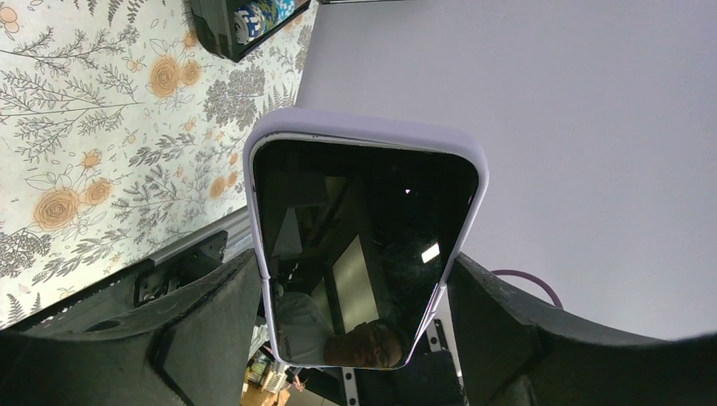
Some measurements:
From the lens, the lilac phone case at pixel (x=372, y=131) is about 10 cm away.
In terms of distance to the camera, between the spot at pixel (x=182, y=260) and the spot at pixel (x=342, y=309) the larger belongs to the spot at pixel (x=182, y=260).
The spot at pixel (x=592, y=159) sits 66 cm from the camera.
